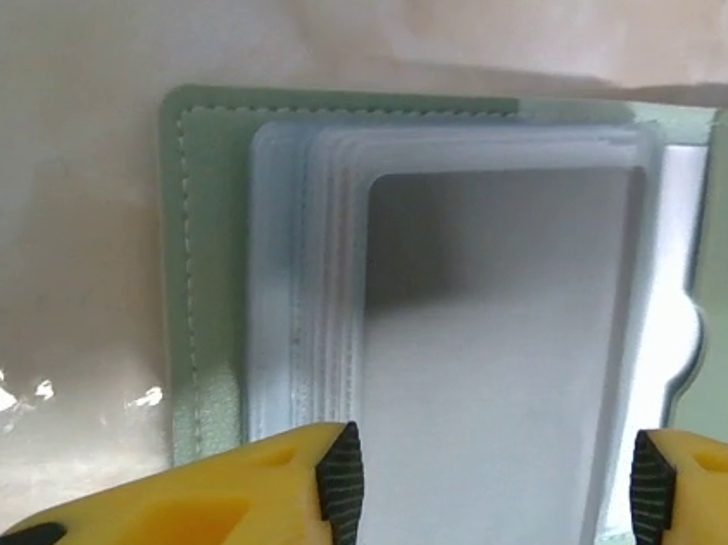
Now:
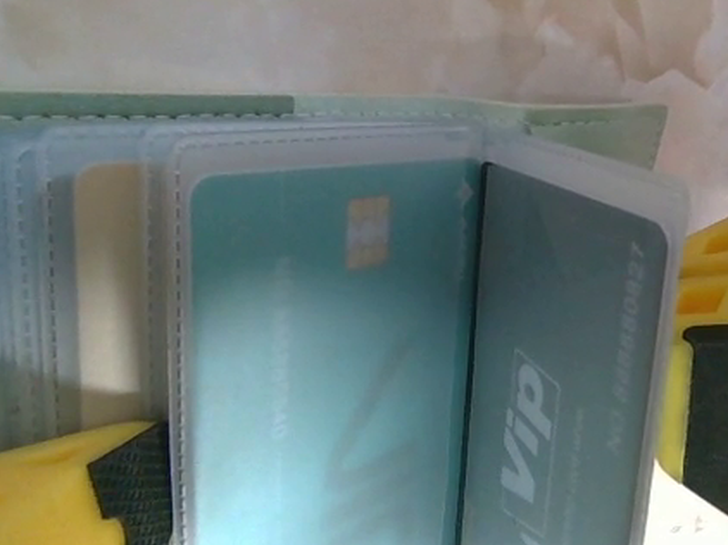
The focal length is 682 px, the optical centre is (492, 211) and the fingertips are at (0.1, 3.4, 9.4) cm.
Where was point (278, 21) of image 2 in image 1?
[585, 15]
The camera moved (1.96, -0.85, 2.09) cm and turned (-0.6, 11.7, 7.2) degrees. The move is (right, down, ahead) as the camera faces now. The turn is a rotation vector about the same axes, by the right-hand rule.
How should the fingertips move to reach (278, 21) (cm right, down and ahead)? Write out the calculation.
Match in image 1: (585, 15)
Lens distortion: small
Without the rotation = (585, 15) rotated by (0.6, -11.7, -7.2) degrees = (420, 7)
Shift in x = 420 - 278 = 142 px
Pixels from centre = 420 - 492 = -72 px
Depth = (focal length · move right - pixels from centre · move ahead) / shift = (682 · 1.96 - (-72) · 2.09) / 142 = (1336.72 - (-150.48)) / 142 = 1487.2 / 142 = 10.5 cm
Right of the camera = (x - centre x) · depth / focal length = (278 - 492) · 10.5 / 682 = -3.3 cm
Down from the camera = (y - centre y) · depth / focal length = (21 - 211) · 10.5 / 682 = -2.9 cm
From the fingertips = (right, down, depth) - fingertips = (-3.3, -2.9, 10.5) - (0.1, 3.4, 9.4) = (-3.4, -6.3, 1.1) cm
Between the fingers? no
